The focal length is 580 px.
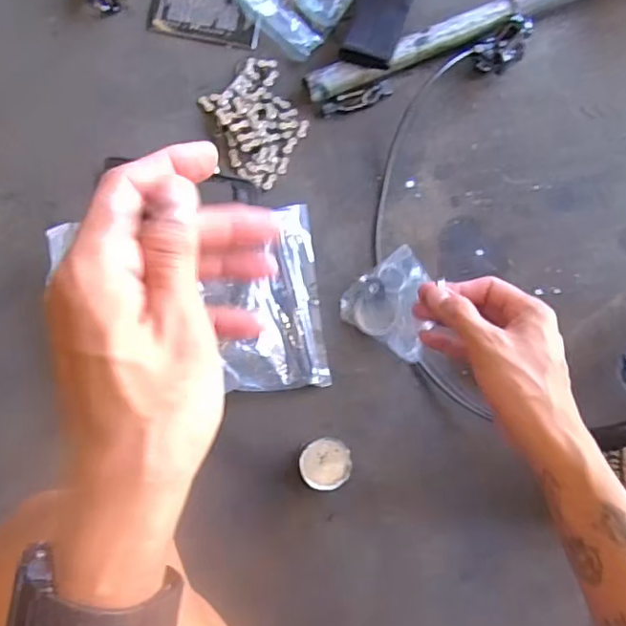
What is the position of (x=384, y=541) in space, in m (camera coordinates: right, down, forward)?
(0.080, 0.257, 0.646)

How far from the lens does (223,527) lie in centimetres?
62.4

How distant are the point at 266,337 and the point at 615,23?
23.39 inches

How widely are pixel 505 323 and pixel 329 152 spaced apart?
1.138ft

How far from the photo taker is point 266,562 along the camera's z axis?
62.7cm

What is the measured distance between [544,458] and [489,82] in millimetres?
521

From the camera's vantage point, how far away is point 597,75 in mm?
761

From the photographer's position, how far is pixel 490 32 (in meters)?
0.727

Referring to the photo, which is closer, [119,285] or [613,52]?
[119,285]

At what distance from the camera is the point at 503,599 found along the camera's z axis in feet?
2.082

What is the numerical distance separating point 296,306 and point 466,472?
26.8cm

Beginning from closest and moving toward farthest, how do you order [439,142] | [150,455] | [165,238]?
[150,455]
[165,238]
[439,142]

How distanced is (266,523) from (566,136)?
0.587m

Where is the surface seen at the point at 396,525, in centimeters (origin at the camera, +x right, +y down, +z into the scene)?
(9.3, 23.9, 65.0)

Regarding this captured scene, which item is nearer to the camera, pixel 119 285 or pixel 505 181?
pixel 119 285

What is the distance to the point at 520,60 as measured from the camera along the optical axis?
0.740 meters

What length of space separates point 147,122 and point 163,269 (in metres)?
0.537

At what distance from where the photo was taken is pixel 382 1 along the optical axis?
713 mm

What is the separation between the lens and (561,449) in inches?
14.75

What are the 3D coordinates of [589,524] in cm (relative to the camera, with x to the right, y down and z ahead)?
(16.7, 12.9, 35.7)

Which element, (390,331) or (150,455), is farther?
(390,331)

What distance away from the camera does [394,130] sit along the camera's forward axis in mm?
710

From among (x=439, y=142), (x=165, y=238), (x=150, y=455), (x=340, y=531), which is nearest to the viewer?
(x=150, y=455)
